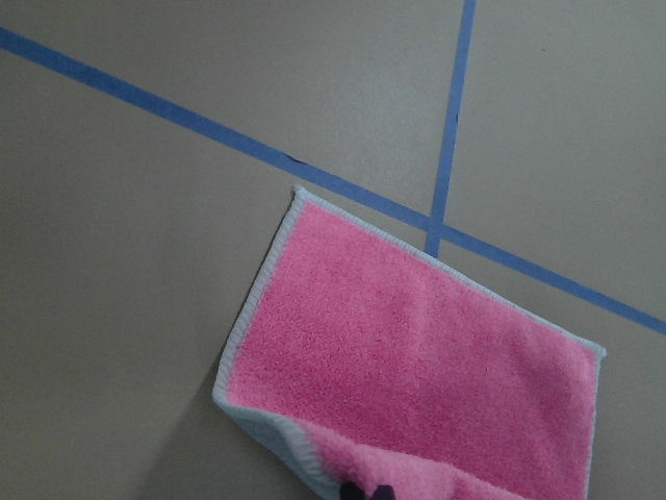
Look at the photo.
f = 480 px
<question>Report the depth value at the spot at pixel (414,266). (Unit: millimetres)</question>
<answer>291 millimetres</answer>
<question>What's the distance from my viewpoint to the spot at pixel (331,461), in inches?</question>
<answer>7.1 inches</answer>
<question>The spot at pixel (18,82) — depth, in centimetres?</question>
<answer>22.8 centimetres</answer>
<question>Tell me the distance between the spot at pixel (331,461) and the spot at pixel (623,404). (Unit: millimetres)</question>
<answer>257 millimetres</answer>
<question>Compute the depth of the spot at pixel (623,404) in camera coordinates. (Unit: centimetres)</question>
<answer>33.5 centimetres</answer>
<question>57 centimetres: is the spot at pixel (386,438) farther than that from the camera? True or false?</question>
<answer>False</answer>
